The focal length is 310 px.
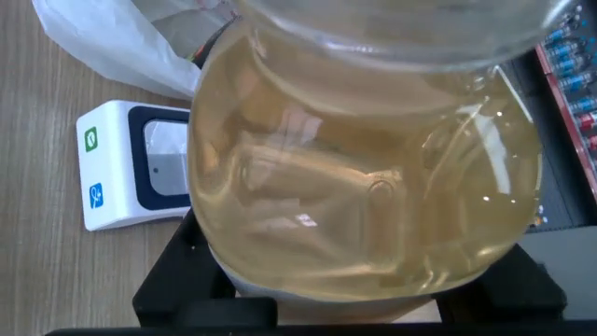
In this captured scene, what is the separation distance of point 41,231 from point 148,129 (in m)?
0.108

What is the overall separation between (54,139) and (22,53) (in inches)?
2.86

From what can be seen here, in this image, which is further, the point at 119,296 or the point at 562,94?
the point at 562,94

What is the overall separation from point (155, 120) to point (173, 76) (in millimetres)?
46

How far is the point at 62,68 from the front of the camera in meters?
0.263

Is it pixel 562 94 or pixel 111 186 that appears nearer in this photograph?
pixel 111 186

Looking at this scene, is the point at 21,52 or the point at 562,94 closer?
the point at 21,52

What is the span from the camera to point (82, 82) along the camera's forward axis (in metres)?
0.273

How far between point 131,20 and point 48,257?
0.190 m

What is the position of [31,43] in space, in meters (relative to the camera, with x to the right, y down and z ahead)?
(-0.219, -0.101, 0.249)

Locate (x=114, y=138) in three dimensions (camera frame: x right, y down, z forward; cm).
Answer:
(-14.2, -2.1, 23.6)

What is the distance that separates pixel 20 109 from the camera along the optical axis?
23.3 cm

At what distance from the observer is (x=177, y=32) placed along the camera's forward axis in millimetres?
379

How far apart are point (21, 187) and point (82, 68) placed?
118mm

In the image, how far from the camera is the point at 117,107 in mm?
239

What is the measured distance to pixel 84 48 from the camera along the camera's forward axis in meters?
0.249

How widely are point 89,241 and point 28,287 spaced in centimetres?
4.6

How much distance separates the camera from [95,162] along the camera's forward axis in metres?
0.241

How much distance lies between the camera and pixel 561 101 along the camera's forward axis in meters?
1.648

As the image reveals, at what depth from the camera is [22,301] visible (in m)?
0.207

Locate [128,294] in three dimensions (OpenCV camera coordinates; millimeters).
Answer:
(-145, 110, 260)
